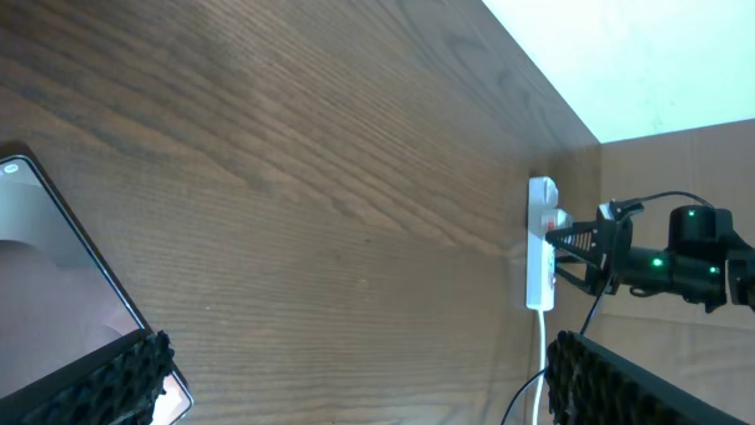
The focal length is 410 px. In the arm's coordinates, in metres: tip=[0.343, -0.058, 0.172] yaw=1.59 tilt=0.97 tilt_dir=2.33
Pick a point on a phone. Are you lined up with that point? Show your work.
Phone: at (46, 309)
Spot straight below the gripper: (118, 302)
Offset right in the image: about -0.030 m
Offset up in the image: about -0.001 m
Image right, in the arm's axes = (cos(yaw), sin(yaw)) = (cos(1.59), sin(1.59)) = (-0.019, 1.000)
Image up, in the arm's axes = (-sin(yaw), cos(yaw)) = (-1.000, -0.019)
Move = offset right * image right + offset up * image up = -0.030 * (-0.019, 1.000) + (-0.001) * (-1.000, -0.019) = (0.002, -0.030) m
New position = tip + move = (0.343, -0.058) + (0.002, -0.030) = (0.345, -0.088) m
Length of the move = sqrt(0.002^2 + (-0.030)^2) = 0.030 m
Lined up (within 0.02 m)? 0.030 >= 0.02, so no
